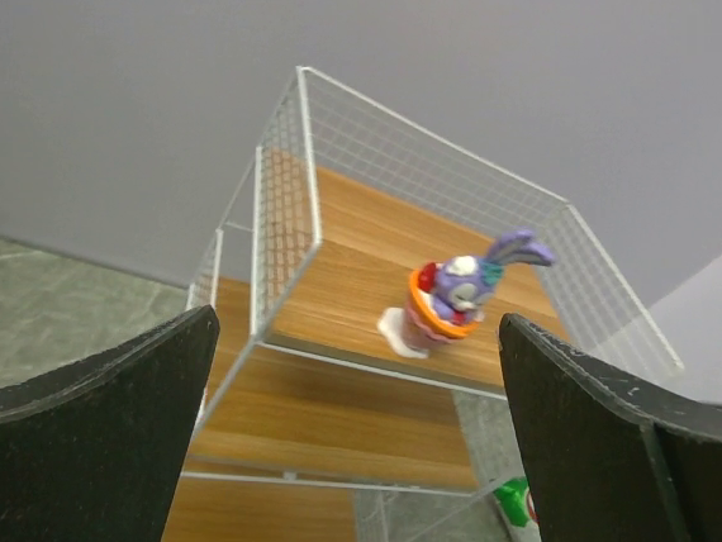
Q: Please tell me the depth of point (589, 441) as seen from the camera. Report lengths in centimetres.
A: about 8 cm
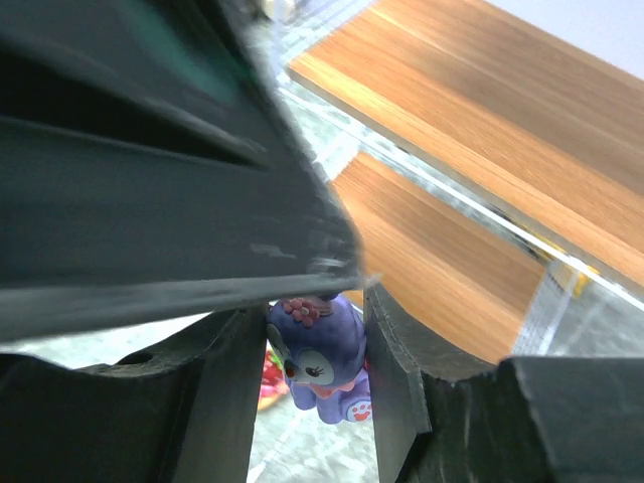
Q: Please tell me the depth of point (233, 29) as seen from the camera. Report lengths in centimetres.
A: about 6 cm
